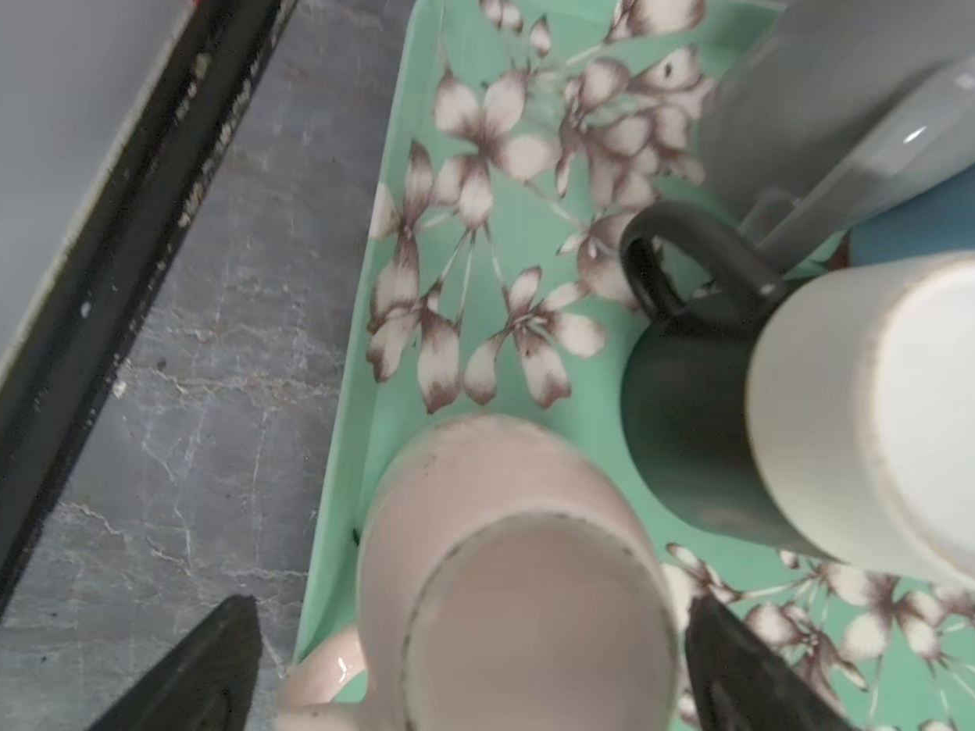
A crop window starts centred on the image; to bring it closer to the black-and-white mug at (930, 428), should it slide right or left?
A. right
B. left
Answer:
A.
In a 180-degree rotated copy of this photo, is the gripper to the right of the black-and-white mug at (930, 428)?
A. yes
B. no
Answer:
A.
